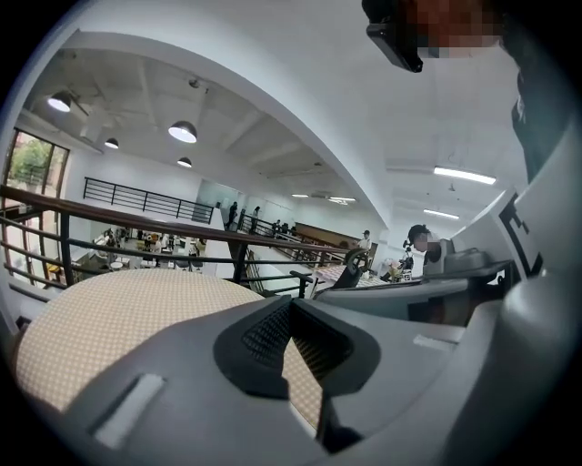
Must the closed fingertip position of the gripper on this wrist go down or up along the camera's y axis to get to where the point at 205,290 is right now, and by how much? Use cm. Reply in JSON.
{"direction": "down", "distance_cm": 25.9}

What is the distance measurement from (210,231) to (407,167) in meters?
5.10

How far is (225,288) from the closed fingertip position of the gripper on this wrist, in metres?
0.74

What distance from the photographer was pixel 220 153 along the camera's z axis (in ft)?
19.45

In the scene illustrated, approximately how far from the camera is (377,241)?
5825mm

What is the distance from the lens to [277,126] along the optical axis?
3610 millimetres

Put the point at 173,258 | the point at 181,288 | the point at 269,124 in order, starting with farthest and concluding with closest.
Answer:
the point at 269,124, the point at 173,258, the point at 181,288

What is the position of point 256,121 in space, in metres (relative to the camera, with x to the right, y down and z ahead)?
(-1.029, -3.398, 3.546)

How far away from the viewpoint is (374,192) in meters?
3.14

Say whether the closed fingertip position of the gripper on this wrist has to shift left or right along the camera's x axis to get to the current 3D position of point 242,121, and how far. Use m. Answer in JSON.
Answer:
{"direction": "left", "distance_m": 1.553}

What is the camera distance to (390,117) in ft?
6.45

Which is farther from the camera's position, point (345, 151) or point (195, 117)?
point (195, 117)

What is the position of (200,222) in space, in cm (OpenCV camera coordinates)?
(-479.5, -42.2, 658.4)

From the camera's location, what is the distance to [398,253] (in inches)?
204.06

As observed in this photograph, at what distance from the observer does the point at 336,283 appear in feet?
3.04

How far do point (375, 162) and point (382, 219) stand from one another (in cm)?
210.2

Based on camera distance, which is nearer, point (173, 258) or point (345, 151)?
point (173, 258)

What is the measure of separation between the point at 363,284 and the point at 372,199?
2431 millimetres

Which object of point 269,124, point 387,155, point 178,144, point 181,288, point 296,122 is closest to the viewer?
point 181,288

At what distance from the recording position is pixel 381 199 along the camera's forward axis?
3.80 m

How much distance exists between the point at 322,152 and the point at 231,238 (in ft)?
5.22

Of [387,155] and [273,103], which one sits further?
[387,155]

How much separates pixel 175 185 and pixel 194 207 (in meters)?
1.44

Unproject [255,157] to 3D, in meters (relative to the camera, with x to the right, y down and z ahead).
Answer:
(-1.640, -3.505, 6.064)

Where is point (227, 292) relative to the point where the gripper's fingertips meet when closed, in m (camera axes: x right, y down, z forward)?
(-0.343, 0.283, 0.555)

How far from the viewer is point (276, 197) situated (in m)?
8.41

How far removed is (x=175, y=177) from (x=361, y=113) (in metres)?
7.65
